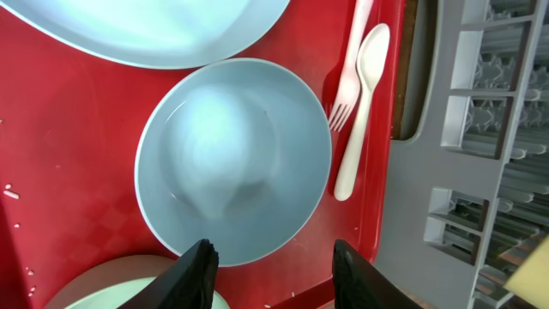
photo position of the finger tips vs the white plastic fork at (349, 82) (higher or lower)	lower
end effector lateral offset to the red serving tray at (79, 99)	0.10 m left
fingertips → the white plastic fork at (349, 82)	0.18 m
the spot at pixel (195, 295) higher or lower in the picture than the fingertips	lower
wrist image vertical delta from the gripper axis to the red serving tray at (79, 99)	0.03 m up
